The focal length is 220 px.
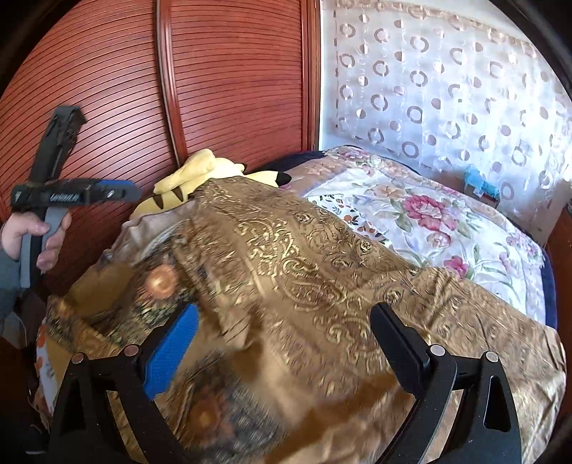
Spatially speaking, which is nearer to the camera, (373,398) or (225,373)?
(373,398)

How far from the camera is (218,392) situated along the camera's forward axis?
5.81 inches

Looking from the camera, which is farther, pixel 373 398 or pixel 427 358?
pixel 373 398

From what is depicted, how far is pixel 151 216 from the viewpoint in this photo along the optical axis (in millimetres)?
267

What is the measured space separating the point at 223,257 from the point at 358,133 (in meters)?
1.98

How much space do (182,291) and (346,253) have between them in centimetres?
18.3

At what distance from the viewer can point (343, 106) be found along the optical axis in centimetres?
167.6

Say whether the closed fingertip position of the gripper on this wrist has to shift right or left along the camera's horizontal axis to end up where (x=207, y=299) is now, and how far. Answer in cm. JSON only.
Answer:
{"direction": "left", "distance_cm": 7.0}

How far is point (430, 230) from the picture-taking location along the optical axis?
68.8 centimetres

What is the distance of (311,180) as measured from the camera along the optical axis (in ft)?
2.67

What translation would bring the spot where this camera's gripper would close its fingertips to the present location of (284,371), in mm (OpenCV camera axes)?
(-1, 69, 29)

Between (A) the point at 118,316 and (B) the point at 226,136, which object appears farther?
(B) the point at 226,136

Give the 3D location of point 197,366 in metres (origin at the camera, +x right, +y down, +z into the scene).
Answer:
(-0.078, 0.112, 0.165)

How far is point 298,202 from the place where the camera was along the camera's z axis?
0.29 m

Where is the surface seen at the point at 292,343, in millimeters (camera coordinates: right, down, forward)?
(7, 88, 179)

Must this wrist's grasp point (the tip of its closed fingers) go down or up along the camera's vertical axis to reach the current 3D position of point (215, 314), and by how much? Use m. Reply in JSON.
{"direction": "down", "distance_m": 0.027}

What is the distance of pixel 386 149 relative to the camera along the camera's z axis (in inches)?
65.13

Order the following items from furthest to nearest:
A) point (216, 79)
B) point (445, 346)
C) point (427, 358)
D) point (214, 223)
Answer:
1. point (216, 79)
2. point (214, 223)
3. point (445, 346)
4. point (427, 358)

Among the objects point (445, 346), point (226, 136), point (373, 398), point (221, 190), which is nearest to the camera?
point (373, 398)

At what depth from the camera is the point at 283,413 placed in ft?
0.43

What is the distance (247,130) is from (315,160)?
34.4 centimetres

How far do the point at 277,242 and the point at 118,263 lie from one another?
8.50 inches

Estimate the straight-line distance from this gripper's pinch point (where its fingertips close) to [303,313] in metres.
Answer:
0.08

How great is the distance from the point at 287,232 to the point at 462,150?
1.79 metres

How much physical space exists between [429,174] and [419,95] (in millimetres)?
665

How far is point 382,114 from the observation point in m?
1.48

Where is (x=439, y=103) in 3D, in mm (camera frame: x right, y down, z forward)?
(1168, -1043, 1086)
